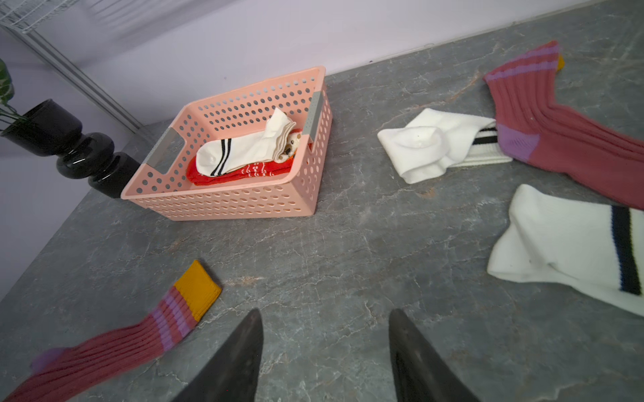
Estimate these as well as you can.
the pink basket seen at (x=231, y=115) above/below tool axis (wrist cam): 23 millimeters up
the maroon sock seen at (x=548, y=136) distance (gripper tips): 302 millimeters
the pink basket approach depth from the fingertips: 393 millimeters
